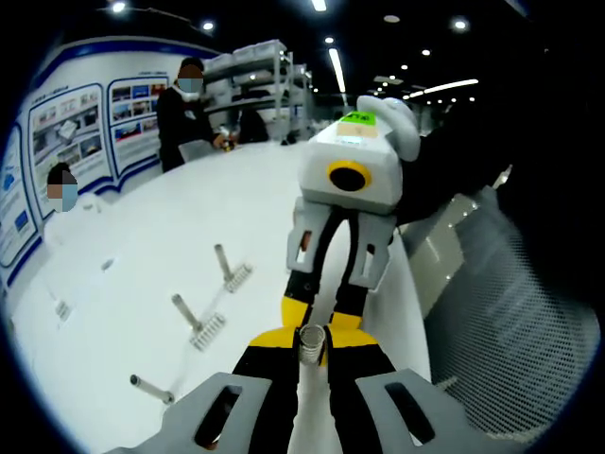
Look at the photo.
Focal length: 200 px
Q1. Depth reading at the spring at [312, 342]?
[A] 0.07 metres
[B] 0.11 metres
A1. [B]

Q2. ok so point [217, 117] and point [212, 266], which one is further away from the camera in this shot
[A] point [212, 266]
[B] point [217, 117]
A2. [B]

Q3. Find the real distance, not the image one, between point [217, 117] and point [212, 266].
[A] 3.20 metres
[B] 4.64 metres
A3. [A]

Q4. What's the camera depth reading for point [201, 140]?
[A] 1.29 metres
[B] 1.95 metres
A4. [A]

Q5. Can you tell if point [273, 99] is more than 3 metres away from the camera?
[A] No
[B] Yes
A5. [A]

